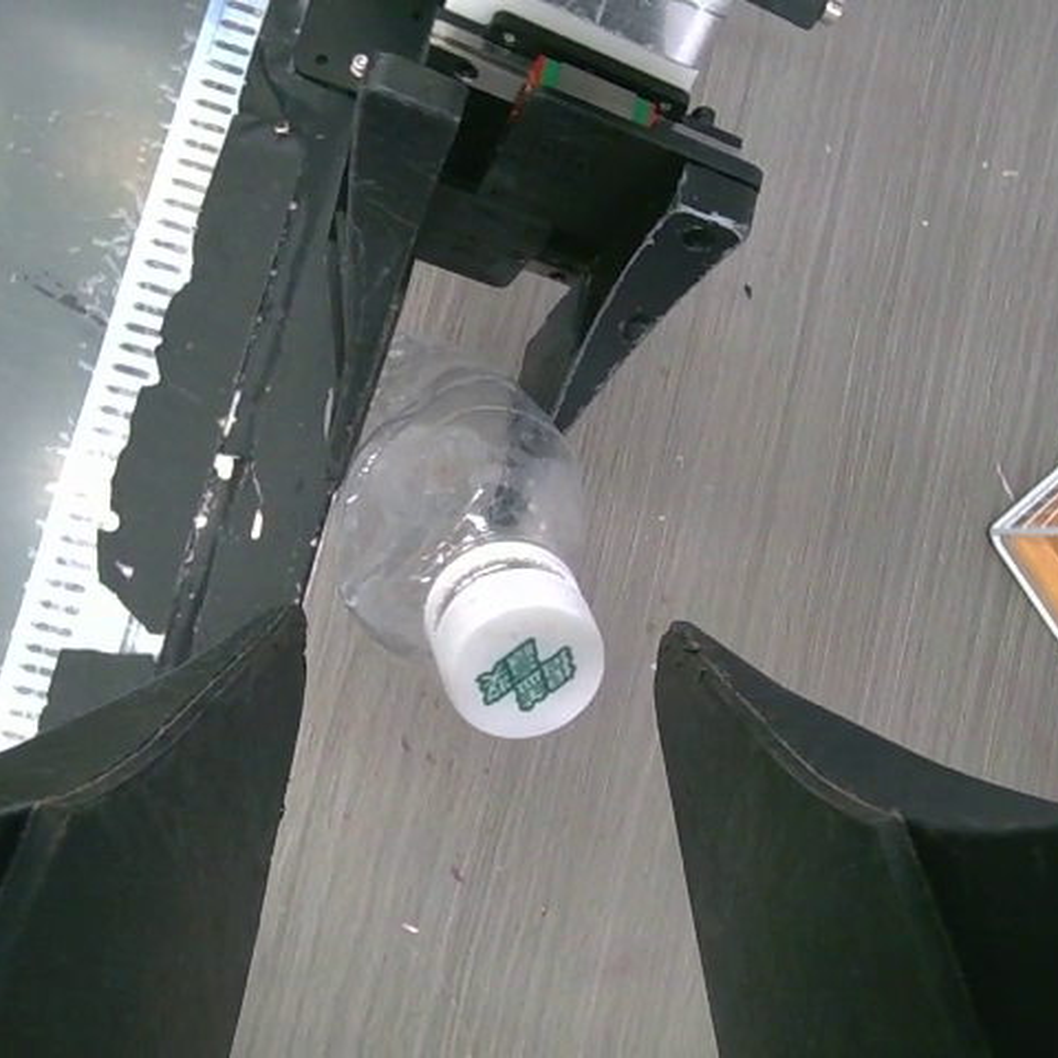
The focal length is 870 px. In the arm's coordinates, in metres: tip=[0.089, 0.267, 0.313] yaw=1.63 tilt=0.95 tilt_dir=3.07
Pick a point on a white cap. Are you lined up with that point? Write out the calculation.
White cap: at (512, 629)
Going straight down, the gripper lands at: (474, 631)
Offset right in the picture ≈ 0.006 m
Offset up in the picture ≈ 0.001 m
Picture right, in the arm's axes = (cos(yaw), sin(yaw)) = (cos(1.63), sin(1.63)) = (-0.059, 0.998)
Picture up, in the arm's axes = (-sin(yaw), cos(yaw)) = (-0.998, -0.059)
Move = offset right · picture right + offset up · picture up = 0.006 · (-0.059, 0.998) + 0.001 · (-0.998, -0.059) = (-0.001, 0.006) m
Goal = tip + move = (0.089, 0.267) + (-0.001, 0.006) = (0.088, 0.273) m
Distance to move = √((-0.001)² + 0.006²) = 0.006 m
Lined up (within 0.02 m)? 0.006 < 0.02, so yes
